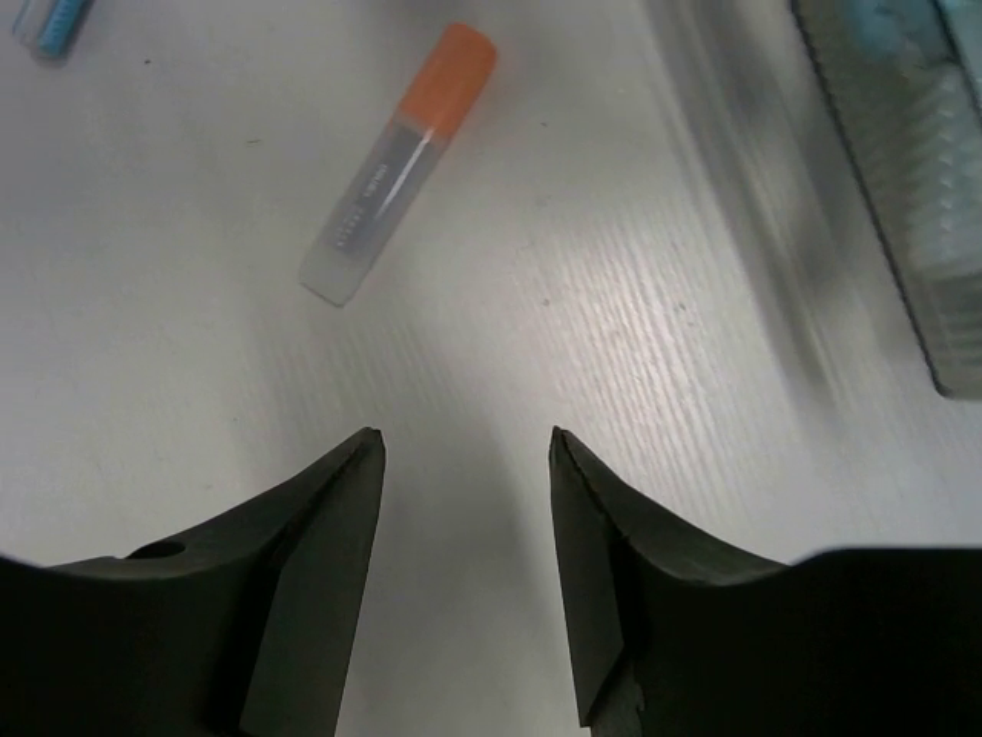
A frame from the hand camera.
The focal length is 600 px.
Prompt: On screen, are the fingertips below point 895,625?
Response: no

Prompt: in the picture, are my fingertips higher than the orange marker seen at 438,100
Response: no

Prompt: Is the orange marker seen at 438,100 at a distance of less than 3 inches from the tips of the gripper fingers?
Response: no

